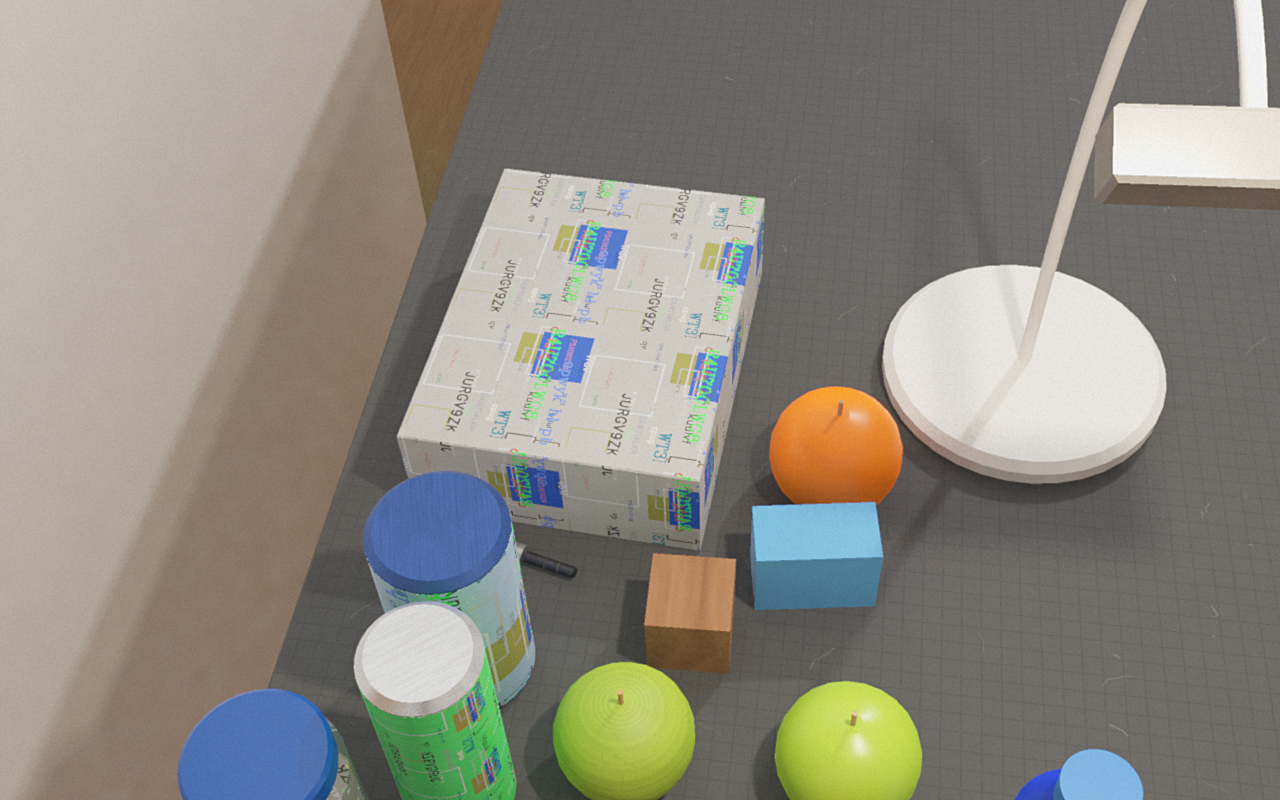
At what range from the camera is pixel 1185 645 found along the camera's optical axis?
724mm

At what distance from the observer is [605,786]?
2.117ft

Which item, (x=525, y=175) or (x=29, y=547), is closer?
(x=525, y=175)

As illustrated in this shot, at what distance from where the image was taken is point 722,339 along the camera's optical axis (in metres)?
0.782

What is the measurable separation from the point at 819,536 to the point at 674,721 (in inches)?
4.97

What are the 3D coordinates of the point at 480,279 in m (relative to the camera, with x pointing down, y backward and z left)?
(-0.068, -0.817, 0.090)

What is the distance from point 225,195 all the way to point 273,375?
0.813 feet

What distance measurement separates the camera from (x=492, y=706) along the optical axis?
0.611 m

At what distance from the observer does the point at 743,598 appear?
2.465ft

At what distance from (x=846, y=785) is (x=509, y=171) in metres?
0.428

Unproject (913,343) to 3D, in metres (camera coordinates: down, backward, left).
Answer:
(-0.033, -0.835, -0.158)

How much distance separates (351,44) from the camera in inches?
70.52

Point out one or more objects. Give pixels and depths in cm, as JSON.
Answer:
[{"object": "box", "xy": [593, 354], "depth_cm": 77.8}, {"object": "block", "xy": [815, 556], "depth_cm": 71.1}]

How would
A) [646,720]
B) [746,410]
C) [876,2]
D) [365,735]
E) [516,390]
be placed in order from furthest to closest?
[876,2], [746,410], [516,390], [365,735], [646,720]

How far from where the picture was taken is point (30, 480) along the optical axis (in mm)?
1141

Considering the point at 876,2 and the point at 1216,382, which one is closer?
the point at 1216,382

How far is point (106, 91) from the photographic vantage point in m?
1.206

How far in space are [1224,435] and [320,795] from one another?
1.727 ft
